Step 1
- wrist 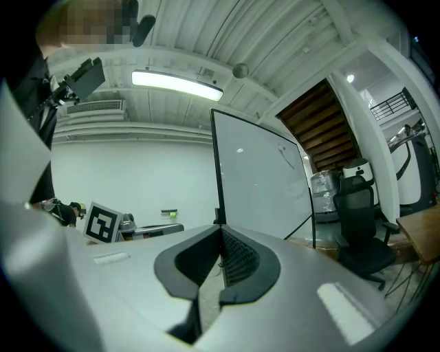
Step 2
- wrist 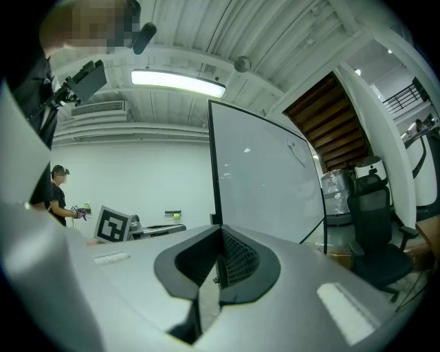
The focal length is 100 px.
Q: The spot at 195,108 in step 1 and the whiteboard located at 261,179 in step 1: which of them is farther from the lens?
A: spot at 195,108 in step 1
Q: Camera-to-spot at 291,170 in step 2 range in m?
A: 0.63
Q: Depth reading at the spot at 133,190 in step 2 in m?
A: 1.61
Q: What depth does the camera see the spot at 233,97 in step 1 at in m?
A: 1.62
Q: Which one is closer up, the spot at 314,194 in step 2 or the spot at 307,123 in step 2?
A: spot at 314,194 in step 2
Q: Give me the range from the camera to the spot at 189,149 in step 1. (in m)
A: 2.31
